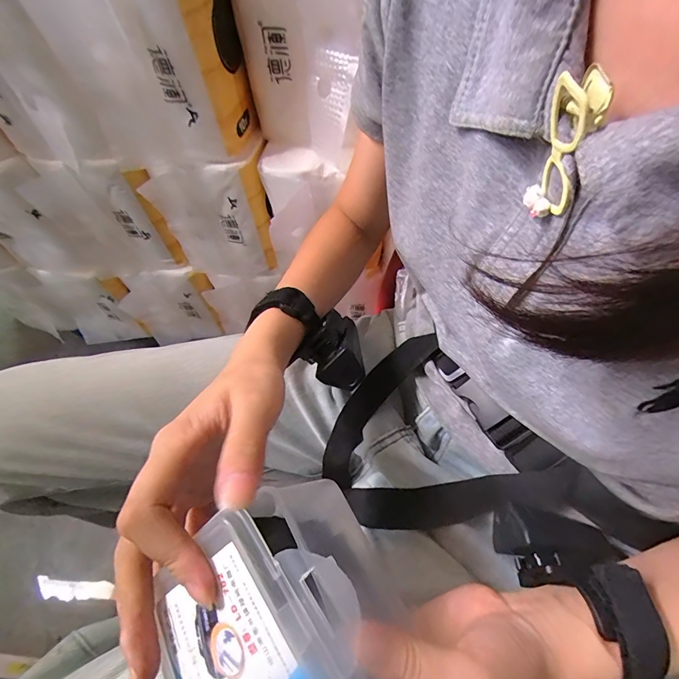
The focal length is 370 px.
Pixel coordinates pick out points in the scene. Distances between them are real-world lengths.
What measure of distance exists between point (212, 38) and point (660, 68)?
40.1 centimetres

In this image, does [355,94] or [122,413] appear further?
[122,413]

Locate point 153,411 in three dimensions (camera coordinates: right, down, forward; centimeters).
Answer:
(-16.5, 6.4, 33.0)

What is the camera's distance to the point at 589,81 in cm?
13.2

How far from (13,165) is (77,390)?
1.297ft

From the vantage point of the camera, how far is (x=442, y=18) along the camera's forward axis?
0.642ft

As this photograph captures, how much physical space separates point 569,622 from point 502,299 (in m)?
0.166

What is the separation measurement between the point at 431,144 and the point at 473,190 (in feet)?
0.152

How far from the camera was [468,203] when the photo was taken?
0.681 feet

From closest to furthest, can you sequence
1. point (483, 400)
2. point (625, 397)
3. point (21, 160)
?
point (625, 397) → point (483, 400) → point (21, 160)

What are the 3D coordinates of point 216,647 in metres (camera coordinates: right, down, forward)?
(-0.049, 0.121, 0.146)

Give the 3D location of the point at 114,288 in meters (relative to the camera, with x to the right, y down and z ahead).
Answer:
(-0.411, -0.094, 0.682)

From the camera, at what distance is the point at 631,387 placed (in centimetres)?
16.1

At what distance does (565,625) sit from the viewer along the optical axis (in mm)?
183

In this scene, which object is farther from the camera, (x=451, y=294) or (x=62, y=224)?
(x=62, y=224)

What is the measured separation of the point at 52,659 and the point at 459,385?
0.374 metres

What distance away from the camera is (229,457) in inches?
6.11

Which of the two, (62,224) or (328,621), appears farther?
(62,224)

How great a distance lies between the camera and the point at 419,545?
293 millimetres

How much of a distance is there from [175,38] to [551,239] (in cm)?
41.0

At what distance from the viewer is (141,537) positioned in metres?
0.143

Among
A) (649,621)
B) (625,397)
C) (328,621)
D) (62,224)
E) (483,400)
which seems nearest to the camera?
(328,621)

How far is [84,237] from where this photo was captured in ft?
1.897
